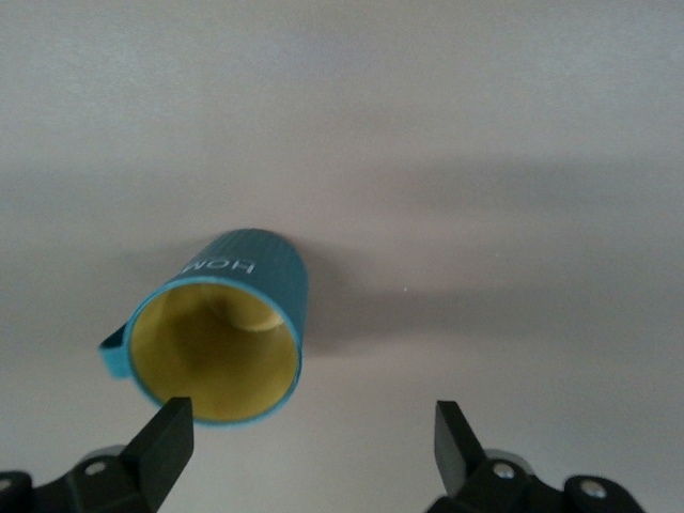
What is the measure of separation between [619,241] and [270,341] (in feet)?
0.786

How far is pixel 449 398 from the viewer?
0.311 m

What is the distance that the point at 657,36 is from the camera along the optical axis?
0.230 metres

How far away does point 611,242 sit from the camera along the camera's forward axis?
27.0 cm

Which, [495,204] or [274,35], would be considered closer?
[274,35]

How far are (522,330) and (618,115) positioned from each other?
0.149 metres

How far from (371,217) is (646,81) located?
0.583 ft

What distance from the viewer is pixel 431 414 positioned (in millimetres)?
316

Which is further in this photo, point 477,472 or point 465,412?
point 465,412

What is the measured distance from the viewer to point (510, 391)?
1.014 ft

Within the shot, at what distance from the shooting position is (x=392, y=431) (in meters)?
0.321

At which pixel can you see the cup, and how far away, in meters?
(222, 336), 0.278 meters

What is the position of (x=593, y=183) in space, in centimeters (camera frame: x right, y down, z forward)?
(15.6, -4.7, 25.8)

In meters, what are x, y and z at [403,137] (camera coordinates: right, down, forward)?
(0.035, -0.073, 0.249)

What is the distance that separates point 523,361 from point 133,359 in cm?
25.5

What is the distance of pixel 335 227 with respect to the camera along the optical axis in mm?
267

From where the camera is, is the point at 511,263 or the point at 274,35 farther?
the point at 511,263

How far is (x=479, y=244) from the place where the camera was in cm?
27.1
